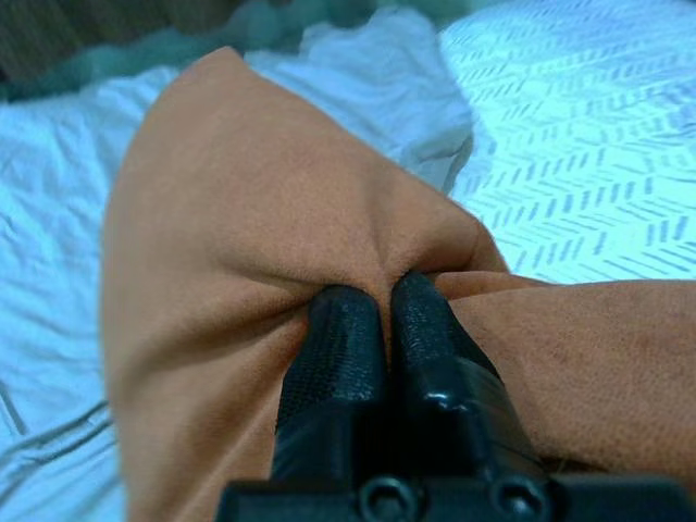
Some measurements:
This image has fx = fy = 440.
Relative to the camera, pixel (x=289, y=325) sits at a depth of 0.098 meters.
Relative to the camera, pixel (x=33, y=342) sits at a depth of 0.456 meters.
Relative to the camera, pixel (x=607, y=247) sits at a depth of 0.400 meters.
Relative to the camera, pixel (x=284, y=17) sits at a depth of 0.887 meters.
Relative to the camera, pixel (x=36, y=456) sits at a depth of 0.337 meters.
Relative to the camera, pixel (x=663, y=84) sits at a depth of 0.554 meters.
